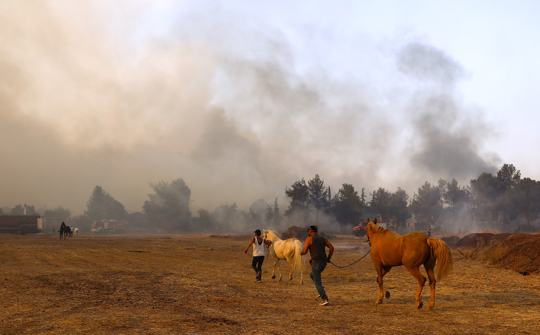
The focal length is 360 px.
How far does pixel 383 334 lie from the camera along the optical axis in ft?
22.8

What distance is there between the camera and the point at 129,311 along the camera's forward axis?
28.9ft

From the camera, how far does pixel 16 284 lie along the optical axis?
12.7m

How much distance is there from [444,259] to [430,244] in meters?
0.49

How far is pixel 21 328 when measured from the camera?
7.17 metres

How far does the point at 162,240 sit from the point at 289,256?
41445 mm

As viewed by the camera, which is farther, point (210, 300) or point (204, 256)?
point (204, 256)

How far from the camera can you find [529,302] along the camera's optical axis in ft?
33.2

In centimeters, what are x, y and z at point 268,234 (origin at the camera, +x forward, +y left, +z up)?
(1640, 6, -307)

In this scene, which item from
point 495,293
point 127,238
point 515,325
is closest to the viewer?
point 515,325

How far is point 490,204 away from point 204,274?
268 feet

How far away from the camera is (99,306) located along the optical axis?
30.7 ft

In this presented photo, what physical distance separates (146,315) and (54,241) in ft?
137

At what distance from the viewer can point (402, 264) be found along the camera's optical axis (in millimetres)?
9570

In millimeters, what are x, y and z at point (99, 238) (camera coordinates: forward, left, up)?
(55170, 26121, -11007)

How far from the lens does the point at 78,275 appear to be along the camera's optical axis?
15.4m

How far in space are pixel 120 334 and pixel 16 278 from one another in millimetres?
10193

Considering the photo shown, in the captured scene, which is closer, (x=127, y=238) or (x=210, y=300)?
(x=210, y=300)

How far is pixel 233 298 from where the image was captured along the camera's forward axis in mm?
10869

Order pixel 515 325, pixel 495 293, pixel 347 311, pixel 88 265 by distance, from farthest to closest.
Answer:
1. pixel 88 265
2. pixel 495 293
3. pixel 347 311
4. pixel 515 325

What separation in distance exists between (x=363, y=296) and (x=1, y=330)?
9269 millimetres

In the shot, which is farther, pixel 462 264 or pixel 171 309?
pixel 462 264

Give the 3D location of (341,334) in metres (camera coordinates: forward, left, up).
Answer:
(6.95, -1.39, -3.24)
